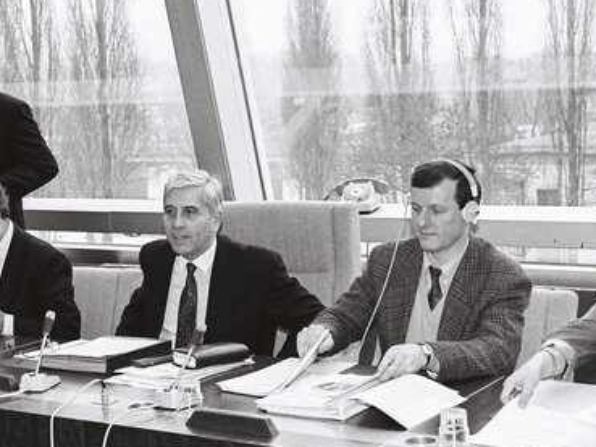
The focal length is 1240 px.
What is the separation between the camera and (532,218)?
14.6 ft

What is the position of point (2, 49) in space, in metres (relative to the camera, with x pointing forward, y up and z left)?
(5.62, 0.80, 1.35)

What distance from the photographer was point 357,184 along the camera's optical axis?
477 cm

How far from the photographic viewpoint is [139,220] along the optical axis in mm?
5072

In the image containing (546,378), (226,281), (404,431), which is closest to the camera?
(404,431)

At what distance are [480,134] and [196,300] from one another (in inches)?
64.8

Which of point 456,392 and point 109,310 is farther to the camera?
point 109,310

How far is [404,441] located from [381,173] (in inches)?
107

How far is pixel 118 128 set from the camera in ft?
17.8

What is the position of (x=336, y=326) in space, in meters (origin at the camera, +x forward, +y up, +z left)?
(3.20, -0.26, -0.10)

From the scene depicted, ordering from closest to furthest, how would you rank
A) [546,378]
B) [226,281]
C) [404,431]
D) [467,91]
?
1. [404,431]
2. [546,378]
3. [226,281]
4. [467,91]

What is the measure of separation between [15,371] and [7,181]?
171 cm

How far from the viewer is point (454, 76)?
4.71m

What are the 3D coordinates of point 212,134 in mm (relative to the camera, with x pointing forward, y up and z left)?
(4984, 356, 343)

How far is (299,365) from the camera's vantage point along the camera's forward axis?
285 centimetres

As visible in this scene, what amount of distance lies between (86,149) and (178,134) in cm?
49

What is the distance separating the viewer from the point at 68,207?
5.29 metres

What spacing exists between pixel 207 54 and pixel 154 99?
521 mm

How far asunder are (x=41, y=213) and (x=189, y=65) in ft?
3.16

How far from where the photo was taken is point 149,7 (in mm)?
5201

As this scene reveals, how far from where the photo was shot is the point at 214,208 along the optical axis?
3507 millimetres

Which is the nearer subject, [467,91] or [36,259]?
[36,259]
